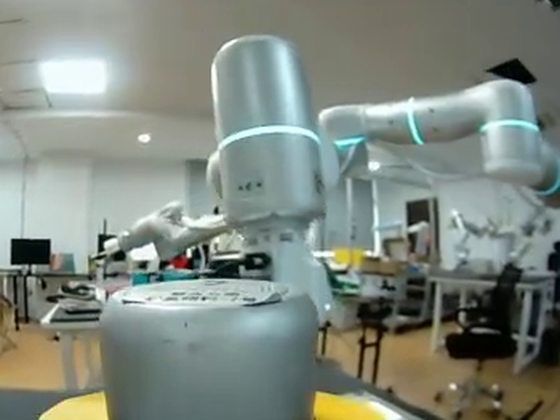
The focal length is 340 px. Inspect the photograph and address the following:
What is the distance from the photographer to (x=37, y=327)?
132.47 inches

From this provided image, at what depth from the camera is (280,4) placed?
81.67 inches

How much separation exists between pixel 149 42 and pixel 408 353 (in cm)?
363.4

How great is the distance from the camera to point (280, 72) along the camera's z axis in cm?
30.2

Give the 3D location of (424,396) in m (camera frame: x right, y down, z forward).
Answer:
(1.075, 1.239, 1.963)

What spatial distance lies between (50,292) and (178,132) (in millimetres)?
2785

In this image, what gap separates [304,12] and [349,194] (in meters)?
3.364

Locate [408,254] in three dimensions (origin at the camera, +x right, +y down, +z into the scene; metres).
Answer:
(1.710, 0.531, 4.220)

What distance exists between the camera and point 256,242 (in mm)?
300

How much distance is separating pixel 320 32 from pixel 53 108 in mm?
2884

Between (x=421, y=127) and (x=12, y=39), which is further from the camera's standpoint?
(x=12, y=39)

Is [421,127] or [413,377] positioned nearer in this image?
[421,127]

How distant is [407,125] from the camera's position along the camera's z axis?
2.091 ft

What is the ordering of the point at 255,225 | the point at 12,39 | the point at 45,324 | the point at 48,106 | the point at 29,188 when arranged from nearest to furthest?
the point at 255,225 < the point at 45,324 < the point at 12,39 < the point at 48,106 < the point at 29,188

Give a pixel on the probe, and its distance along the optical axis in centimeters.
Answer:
[207, 415], 5.5 centimeters

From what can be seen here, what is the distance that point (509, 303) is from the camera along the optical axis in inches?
72.38

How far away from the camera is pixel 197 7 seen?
201.8cm

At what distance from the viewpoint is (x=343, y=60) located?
2.829 metres
